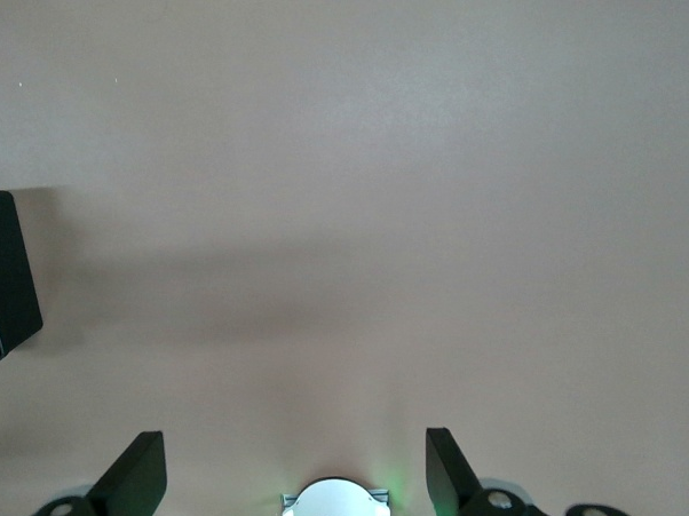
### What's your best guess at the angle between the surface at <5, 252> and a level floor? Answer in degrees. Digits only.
82

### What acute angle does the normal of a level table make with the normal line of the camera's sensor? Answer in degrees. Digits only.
12

